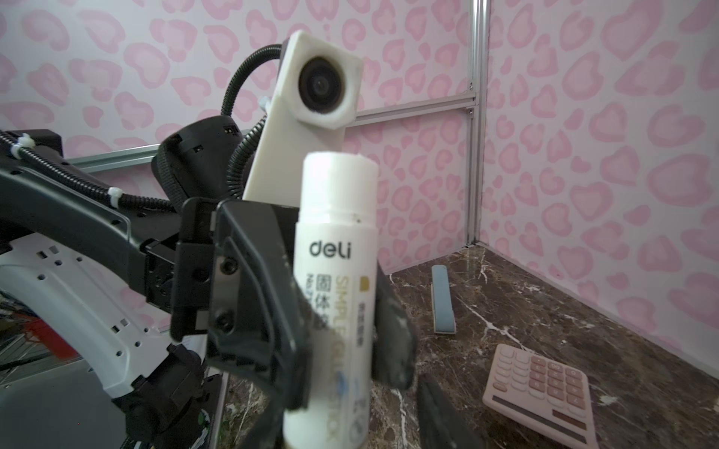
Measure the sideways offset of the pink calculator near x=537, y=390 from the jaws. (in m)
0.259 m to the right, more or less.

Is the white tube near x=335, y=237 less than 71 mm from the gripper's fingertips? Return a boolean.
true

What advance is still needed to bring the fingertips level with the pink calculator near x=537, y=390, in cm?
15.6 cm forward.

